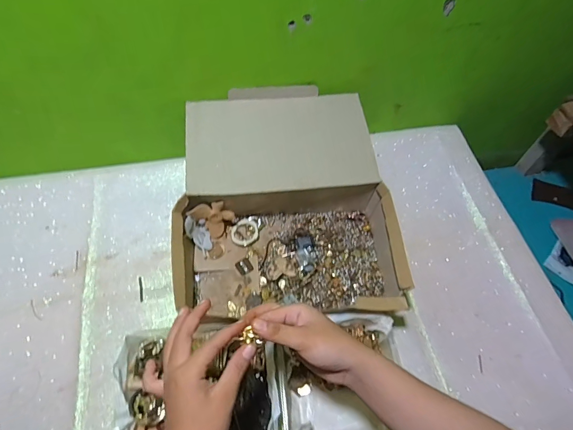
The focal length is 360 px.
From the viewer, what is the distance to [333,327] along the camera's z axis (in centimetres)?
37.2

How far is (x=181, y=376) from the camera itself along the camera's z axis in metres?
0.32

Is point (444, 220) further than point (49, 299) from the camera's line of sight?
Yes

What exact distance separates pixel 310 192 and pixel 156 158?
0.31 meters

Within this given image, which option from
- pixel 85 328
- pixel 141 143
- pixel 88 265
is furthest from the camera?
pixel 141 143

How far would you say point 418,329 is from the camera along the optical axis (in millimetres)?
577

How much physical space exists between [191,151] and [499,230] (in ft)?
1.84

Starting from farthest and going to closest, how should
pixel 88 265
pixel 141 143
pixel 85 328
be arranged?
pixel 141 143, pixel 88 265, pixel 85 328

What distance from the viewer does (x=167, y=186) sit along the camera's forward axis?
70.0cm

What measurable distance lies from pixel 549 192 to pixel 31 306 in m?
1.10

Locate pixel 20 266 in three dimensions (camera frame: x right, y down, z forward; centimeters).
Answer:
(-44.7, 8.6, 60.8)

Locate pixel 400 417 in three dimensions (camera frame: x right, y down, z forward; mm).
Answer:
(109, 194, 346)

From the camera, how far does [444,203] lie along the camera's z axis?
0.70m

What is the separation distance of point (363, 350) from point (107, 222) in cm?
51.6

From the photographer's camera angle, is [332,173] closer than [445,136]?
Yes

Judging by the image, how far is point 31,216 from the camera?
2.154ft

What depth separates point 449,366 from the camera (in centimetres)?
55.0

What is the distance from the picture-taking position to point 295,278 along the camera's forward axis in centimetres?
58.8

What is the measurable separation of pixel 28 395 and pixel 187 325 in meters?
0.33

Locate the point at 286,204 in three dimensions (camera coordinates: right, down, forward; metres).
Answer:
(0.000, -0.020, 0.649)

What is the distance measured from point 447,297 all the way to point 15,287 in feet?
2.33

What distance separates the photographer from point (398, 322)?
23.09 inches

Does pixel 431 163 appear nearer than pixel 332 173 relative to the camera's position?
No
